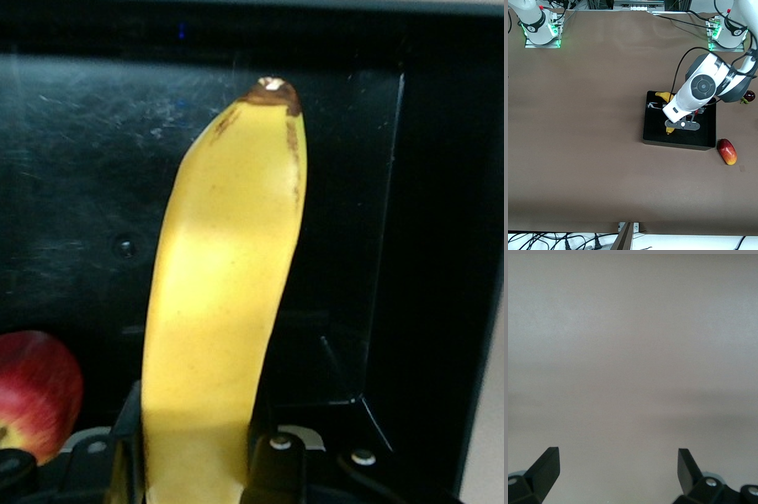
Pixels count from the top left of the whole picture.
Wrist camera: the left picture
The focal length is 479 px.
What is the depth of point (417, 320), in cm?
25.9
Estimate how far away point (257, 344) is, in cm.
12.3
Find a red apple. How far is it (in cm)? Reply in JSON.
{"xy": [0, 401], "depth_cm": 22.4}
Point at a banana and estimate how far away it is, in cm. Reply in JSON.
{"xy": [223, 296], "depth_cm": 12.0}
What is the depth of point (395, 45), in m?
0.24
